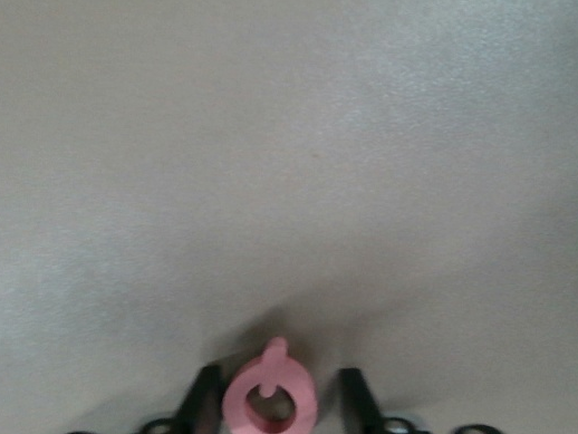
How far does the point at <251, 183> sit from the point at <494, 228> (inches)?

3.3 inches.

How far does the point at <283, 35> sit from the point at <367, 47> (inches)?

1.1 inches.

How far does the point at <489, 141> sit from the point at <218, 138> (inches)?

3.6 inches.

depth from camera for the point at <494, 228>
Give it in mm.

143 millimetres.

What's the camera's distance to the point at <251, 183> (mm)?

150 millimetres.

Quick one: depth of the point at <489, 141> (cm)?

14.1 centimetres.

